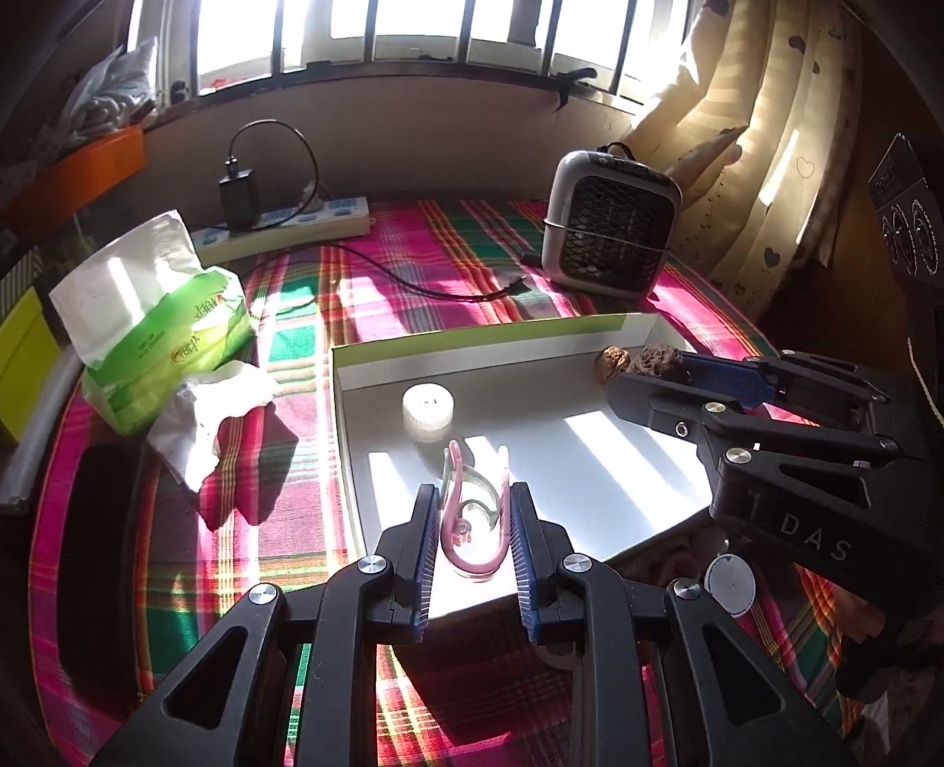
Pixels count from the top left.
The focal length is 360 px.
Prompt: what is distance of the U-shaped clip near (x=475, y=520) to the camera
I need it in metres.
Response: The U-shaped clip near (x=475, y=520) sits about 0.114 metres away.

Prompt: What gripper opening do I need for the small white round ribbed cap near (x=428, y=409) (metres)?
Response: I'd say 0.027 metres.

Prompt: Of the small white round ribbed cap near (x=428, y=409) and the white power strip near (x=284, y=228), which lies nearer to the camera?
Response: I'd say the small white round ribbed cap.

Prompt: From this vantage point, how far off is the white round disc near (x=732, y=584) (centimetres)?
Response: Maybe 12.3 centimetres.

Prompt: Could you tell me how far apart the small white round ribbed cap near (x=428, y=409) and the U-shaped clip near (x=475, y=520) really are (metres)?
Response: Best guess: 0.086 metres.

